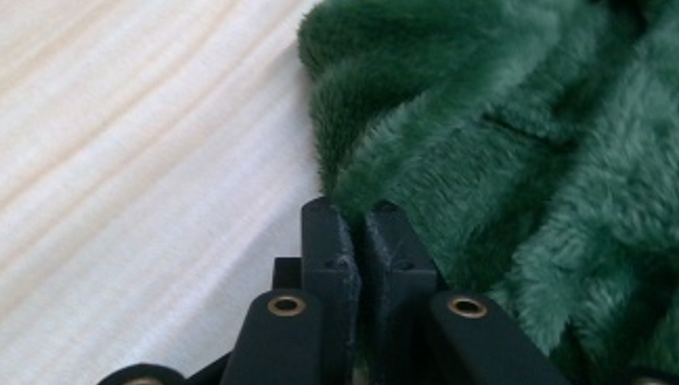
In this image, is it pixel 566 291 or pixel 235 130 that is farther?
pixel 235 130

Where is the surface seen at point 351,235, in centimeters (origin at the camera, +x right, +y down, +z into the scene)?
(0.2, 0.9, 9.6)

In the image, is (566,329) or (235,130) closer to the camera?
(566,329)

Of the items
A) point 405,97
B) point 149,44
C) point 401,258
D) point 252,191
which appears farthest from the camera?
point 149,44

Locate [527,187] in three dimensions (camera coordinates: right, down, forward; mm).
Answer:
(40, -1, 100)

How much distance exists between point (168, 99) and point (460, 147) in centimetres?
8.7

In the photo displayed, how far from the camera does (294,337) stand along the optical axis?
6.2 centimetres

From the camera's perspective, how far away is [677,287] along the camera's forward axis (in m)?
0.085

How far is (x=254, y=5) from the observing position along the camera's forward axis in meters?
0.154

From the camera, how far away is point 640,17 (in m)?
0.126

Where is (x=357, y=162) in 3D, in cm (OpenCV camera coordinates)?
(0.4, -0.6, 9.6)

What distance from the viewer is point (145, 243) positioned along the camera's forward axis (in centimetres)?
11.5

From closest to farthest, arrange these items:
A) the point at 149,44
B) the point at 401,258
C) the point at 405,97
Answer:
the point at 401,258 → the point at 405,97 → the point at 149,44

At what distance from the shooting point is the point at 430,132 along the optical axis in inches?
3.76

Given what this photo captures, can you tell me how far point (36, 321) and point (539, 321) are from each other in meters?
0.112

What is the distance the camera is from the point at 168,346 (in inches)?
4.13

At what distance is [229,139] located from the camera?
0.131 meters

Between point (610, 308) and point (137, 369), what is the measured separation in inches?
3.24

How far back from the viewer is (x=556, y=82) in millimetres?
116

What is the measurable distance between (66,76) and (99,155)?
0.033 meters

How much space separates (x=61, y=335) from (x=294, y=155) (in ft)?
0.246
